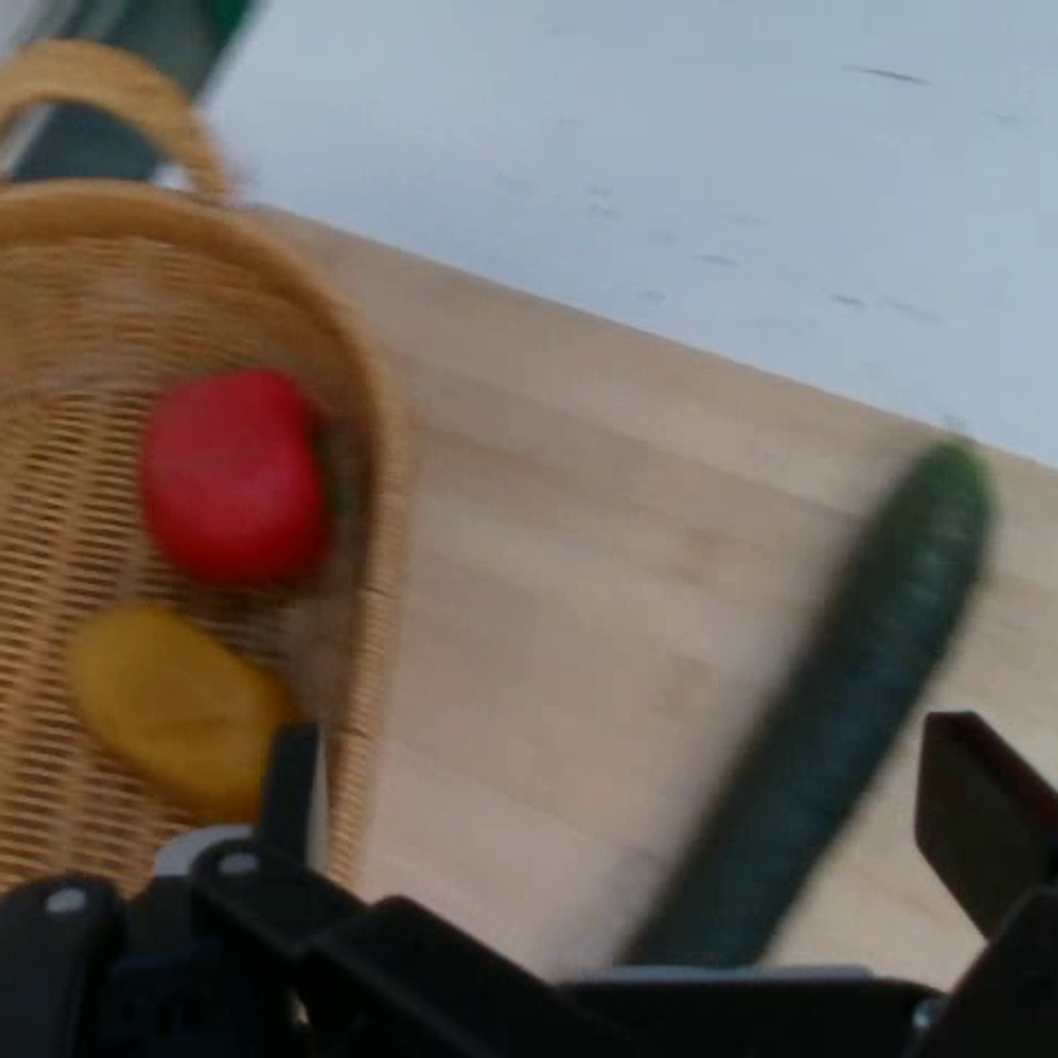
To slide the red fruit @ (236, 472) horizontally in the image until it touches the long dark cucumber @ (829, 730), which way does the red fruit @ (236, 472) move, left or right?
right
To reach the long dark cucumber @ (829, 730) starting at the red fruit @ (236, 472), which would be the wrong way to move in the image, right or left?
left
